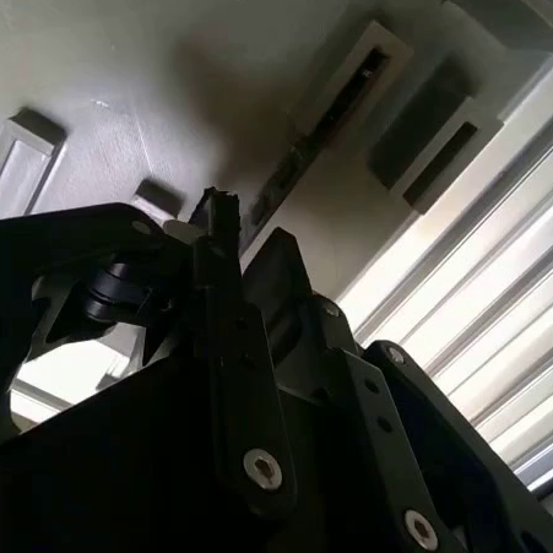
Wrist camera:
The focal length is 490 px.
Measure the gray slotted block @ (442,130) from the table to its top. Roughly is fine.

1 in

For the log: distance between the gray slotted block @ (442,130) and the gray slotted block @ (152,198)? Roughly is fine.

4 in

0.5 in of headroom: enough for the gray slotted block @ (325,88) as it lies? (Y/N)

N

